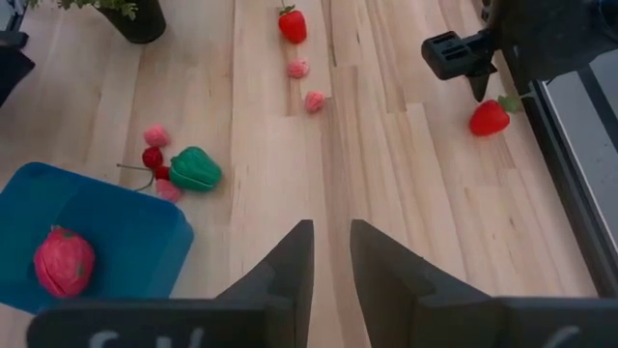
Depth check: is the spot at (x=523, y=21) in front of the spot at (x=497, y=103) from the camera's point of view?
Yep

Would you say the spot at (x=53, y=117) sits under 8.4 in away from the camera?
Nope

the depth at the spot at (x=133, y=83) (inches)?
About 17.4 in

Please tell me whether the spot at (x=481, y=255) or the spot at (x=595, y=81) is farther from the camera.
The spot at (x=595, y=81)

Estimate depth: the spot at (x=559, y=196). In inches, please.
About 14.4 in

